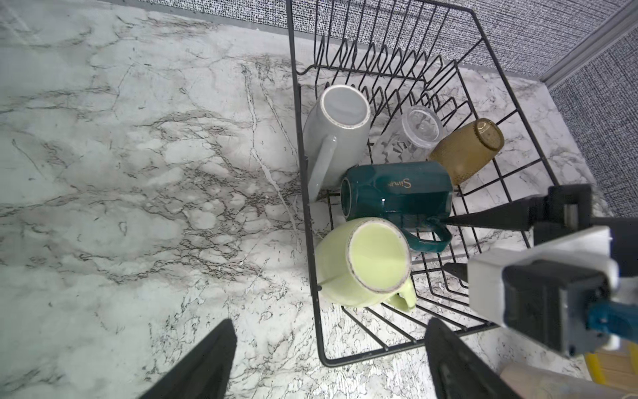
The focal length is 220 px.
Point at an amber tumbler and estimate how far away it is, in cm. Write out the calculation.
Position in the image: (473, 144)
Endpoints: (453, 131), (482, 167)
Size in pixels = √((482 − 453)² + (167 − 131)²) = 46 px
Real size ≈ 6.2 cm
Depth = focal length × real size ÷ size in pixels = 220 × 6.2 ÷ 46 = 29.7 cm
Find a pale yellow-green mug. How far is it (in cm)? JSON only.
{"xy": [362, 270], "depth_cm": 16.1}
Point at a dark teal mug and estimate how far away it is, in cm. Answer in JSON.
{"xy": [404, 193], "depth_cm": 20.6}
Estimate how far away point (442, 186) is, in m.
0.211
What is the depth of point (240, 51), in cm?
37.4
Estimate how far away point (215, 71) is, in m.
0.350
